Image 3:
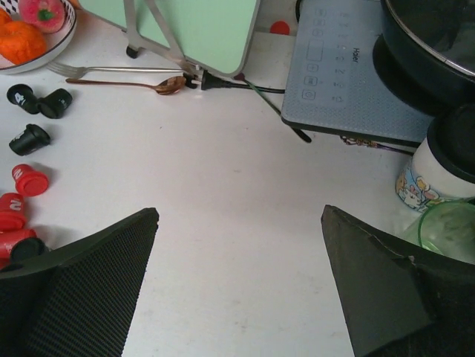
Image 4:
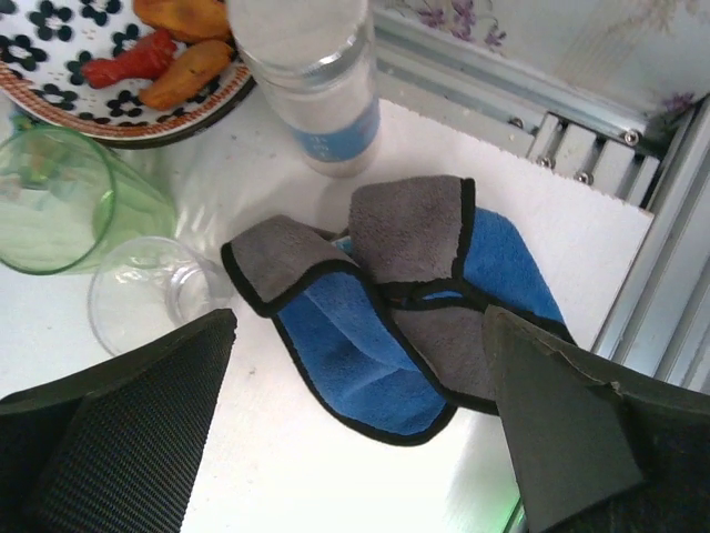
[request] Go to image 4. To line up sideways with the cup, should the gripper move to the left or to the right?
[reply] left
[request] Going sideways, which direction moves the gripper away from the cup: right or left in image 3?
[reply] right
